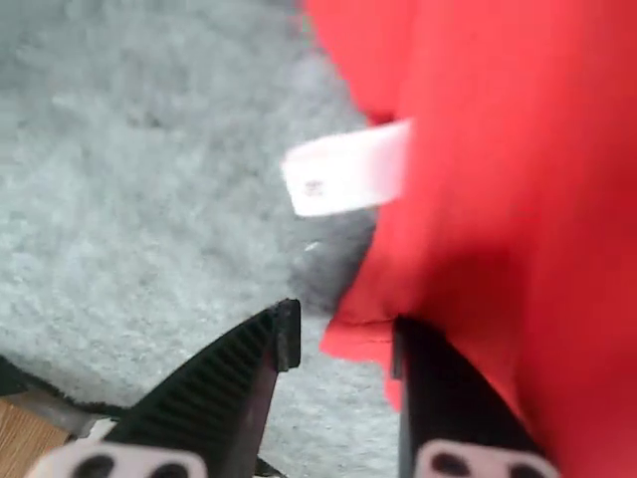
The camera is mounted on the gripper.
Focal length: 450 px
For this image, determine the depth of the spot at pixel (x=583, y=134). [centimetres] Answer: 7.5cm
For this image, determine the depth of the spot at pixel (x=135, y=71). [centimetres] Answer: 7.9cm
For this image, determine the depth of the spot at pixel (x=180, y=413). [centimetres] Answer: 8.5cm
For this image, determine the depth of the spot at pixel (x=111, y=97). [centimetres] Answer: 8.4cm
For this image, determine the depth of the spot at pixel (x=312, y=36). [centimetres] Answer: 7.0cm
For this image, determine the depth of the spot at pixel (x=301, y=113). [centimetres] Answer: 8.0cm
